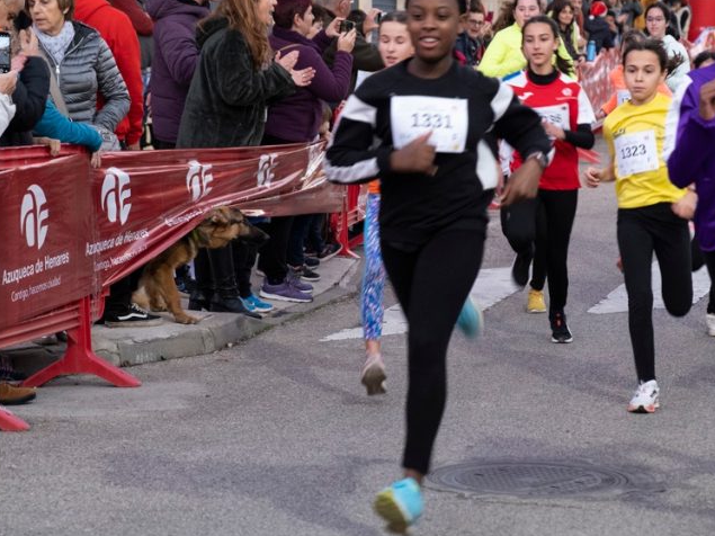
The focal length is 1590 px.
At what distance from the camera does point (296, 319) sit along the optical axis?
10106 mm

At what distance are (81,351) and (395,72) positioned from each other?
316 cm

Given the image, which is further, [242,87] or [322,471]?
[242,87]

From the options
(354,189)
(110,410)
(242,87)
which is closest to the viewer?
(110,410)

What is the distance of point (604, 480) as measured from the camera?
5.96 m

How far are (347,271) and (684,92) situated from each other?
5770 millimetres

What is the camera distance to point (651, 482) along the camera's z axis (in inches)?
233

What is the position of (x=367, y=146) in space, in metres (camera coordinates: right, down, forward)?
(0.03, -0.41, 5.45)

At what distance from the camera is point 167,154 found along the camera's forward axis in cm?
917

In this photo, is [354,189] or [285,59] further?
[354,189]

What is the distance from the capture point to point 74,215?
799cm

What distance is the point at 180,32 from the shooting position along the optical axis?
991cm

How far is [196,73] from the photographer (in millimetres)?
9574

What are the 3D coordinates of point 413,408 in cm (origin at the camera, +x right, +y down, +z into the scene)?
(18, 45, 517)

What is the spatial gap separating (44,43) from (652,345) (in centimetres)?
375

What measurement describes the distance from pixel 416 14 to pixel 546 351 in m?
3.84

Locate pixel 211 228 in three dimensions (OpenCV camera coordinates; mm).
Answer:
(-868, -238, 9506)

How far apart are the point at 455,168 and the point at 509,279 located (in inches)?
243

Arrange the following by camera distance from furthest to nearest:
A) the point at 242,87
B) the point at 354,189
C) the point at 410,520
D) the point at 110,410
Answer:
the point at 354,189
the point at 242,87
the point at 110,410
the point at 410,520

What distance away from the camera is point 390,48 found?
26.7ft

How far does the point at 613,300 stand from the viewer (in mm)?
10561

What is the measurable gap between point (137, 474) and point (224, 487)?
400 millimetres

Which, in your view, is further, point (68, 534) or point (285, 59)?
point (285, 59)
